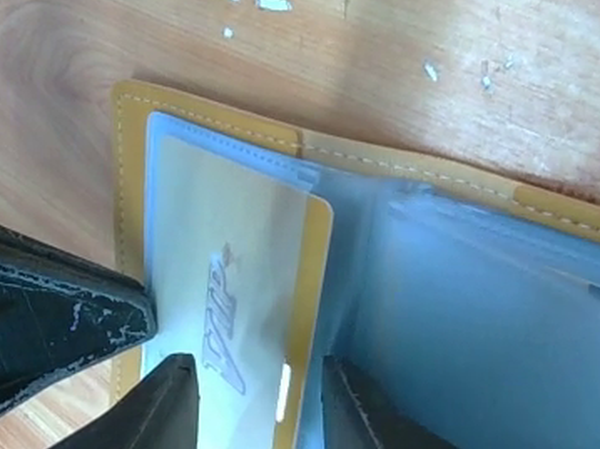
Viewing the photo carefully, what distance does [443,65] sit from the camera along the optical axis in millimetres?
132

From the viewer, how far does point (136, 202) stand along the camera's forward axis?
7.18 inches

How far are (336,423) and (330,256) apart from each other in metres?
0.034

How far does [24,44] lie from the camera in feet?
0.660

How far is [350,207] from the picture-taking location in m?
0.142

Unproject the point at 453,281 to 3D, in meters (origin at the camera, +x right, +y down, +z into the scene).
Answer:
(0.028, 0.011, 0.132)

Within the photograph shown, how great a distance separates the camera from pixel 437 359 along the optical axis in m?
0.136

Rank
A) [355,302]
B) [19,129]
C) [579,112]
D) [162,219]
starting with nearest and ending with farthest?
[579,112]
[355,302]
[162,219]
[19,129]

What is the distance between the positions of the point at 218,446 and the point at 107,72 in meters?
0.099

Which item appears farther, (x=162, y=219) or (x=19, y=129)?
(x=19, y=129)

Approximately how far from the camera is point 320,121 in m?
0.149

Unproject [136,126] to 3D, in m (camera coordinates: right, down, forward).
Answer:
(-0.041, -0.024, 0.178)

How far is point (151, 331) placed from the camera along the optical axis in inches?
6.92

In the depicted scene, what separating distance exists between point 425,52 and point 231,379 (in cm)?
8.5

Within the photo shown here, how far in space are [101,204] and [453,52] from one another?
10.7 centimetres

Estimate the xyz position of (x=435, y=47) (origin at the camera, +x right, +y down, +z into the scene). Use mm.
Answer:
(24, -31, 132)

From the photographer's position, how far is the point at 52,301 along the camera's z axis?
0.159m

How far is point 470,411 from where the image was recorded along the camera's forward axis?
5.23 inches

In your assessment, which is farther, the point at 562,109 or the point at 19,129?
the point at 19,129

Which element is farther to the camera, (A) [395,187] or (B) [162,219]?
(B) [162,219]

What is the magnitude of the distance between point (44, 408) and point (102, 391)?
0.116 ft

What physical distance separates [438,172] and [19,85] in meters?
0.132

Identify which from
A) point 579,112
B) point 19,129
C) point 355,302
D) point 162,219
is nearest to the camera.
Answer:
point 579,112
